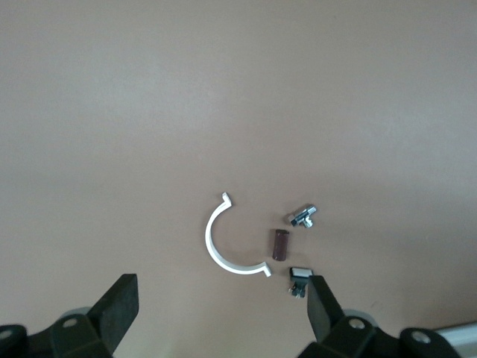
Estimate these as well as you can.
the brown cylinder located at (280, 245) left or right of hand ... Right.
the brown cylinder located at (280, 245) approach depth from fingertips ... 42.1 centimetres.
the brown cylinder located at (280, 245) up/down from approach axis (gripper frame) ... 10.5 centimetres down.
